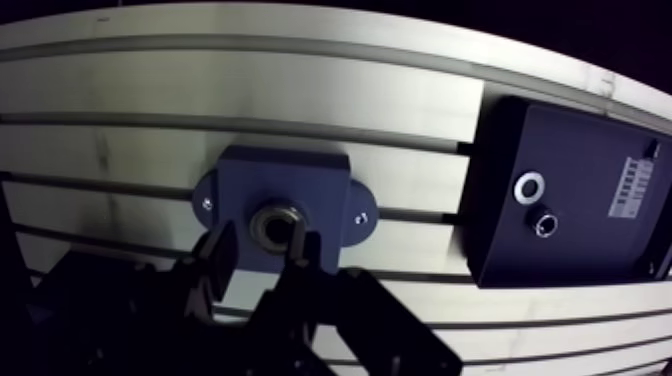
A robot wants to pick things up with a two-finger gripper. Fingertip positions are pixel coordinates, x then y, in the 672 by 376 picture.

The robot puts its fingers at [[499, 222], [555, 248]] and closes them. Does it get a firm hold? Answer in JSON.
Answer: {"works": false, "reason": "slips"}

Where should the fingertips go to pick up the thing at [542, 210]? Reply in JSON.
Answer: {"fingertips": [[517, 236], [559, 195]]}

